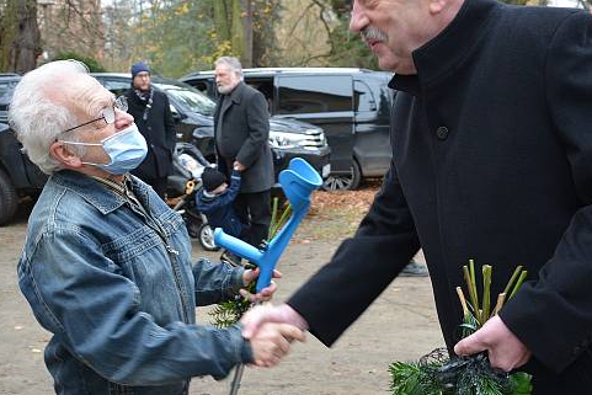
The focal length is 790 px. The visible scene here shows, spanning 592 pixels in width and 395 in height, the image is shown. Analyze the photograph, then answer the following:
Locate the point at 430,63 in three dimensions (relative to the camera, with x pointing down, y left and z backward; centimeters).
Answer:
(-31, -31, -180)

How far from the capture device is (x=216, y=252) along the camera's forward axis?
29.2ft

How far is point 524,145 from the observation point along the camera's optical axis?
169cm

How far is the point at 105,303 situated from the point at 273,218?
1.04 meters

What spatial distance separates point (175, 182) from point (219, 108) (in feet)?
6.51

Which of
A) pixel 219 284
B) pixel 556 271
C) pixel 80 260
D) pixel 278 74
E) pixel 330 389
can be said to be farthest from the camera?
pixel 278 74

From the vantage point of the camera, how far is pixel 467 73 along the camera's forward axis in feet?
5.86

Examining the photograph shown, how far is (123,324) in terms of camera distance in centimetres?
195

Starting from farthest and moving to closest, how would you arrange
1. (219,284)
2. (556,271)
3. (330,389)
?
(330,389) → (219,284) → (556,271)

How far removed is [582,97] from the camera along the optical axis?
1.61m

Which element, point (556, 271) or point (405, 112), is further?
point (405, 112)

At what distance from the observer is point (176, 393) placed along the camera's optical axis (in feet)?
7.46

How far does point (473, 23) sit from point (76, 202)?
1114 mm

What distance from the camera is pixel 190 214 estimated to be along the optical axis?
29.4 ft

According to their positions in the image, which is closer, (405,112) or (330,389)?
(405,112)

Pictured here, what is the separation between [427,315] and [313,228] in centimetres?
393

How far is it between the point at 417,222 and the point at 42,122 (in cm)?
104

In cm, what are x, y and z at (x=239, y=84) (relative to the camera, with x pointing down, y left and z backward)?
(-107, 54, -746)

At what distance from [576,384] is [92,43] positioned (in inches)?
870

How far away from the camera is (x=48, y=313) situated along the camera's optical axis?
201cm

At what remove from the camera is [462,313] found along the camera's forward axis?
6.30 ft

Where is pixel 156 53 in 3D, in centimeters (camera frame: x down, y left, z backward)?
(-590, 571, -3242)
